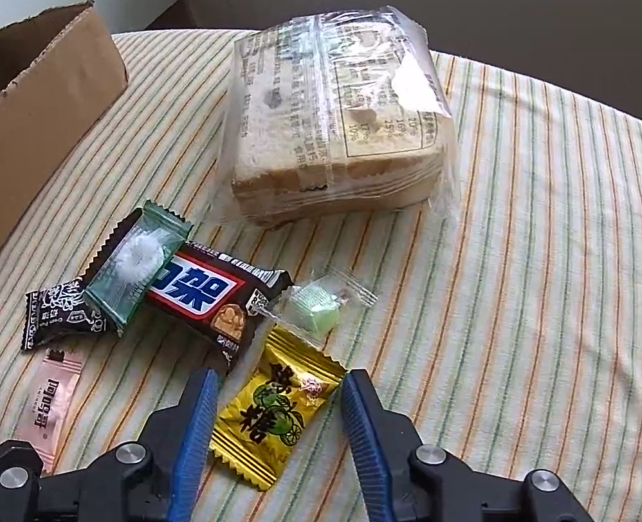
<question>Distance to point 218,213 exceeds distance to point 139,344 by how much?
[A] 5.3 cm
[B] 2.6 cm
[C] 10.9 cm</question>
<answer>[B] 2.6 cm</answer>
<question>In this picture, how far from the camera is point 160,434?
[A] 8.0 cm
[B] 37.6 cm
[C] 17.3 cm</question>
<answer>[A] 8.0 cm</answer>
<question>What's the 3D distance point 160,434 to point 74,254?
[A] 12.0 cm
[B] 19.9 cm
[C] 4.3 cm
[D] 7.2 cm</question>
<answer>[A] 12.0 cm</answer>
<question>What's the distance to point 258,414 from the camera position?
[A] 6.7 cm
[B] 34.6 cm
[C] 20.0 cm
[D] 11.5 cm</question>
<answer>[D] 11.5 cm</answer>
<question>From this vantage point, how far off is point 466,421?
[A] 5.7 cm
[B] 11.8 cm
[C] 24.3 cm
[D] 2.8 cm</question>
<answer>[B] 11.8 cm</answer>
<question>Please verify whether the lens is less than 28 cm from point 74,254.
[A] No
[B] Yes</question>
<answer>[B] Yes</answer>
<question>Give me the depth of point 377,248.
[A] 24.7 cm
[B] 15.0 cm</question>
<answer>[B] 15.0 cm</answer>
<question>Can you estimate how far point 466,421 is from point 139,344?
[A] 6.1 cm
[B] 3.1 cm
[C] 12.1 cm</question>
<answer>[C] 12.1 cm</answer>
